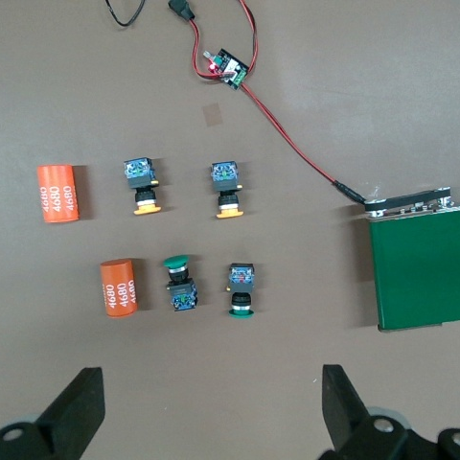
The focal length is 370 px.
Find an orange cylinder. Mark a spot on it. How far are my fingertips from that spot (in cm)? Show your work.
Where the fingertips would meet: pixel (215, 374), depth ≈ 16.4 cm
Orange cylinder: pixel (56, 177), depth ≈ 51.7 cm
Forward = object depth - fingertip depth = 51.7 - 16.4 = 35.3 cm
Right of the fingertips ≈ -24.5 cm
Down from the fingertips ≈ -14.1 cm
Distance = √(forward² + right² + down²) = √(35.3² + (-24.5)² + (-14.1)²) = 45.2 cm
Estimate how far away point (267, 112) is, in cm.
52.8
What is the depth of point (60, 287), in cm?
58.3
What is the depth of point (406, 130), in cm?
52.3
